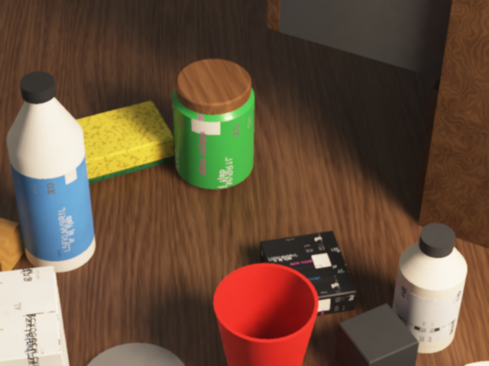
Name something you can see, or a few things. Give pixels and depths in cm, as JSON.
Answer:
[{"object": "bottle", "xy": [430, 287], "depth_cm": 101.8}, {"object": "box", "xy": [315, 266], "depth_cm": 111.7}]

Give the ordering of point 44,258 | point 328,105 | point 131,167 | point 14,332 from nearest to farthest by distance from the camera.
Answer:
point 14,332 → point 44,258 → point 131,167 → point 328,105

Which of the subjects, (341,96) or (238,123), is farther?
(341,96)

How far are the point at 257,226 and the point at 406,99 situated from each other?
0.27 metres

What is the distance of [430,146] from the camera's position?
1.12m

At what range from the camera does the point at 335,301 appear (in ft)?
3.60

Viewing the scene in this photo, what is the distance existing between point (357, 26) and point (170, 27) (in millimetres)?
401

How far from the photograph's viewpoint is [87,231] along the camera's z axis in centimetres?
113.6

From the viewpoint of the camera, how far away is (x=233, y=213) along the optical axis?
120.8cm

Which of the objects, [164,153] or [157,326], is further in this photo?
[164,153]

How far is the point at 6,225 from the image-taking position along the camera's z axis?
3.728ft

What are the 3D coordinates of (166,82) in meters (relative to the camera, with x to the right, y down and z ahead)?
(-0.089, -0.116, 1.366)

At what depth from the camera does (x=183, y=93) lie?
116.6 cm

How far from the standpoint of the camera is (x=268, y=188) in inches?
48.64

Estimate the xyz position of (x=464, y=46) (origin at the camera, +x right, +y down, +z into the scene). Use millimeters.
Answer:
(192, -120, 1037)

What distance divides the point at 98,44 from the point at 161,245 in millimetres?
348

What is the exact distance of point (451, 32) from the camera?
103.3cm

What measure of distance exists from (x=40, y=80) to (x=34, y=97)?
18 mm
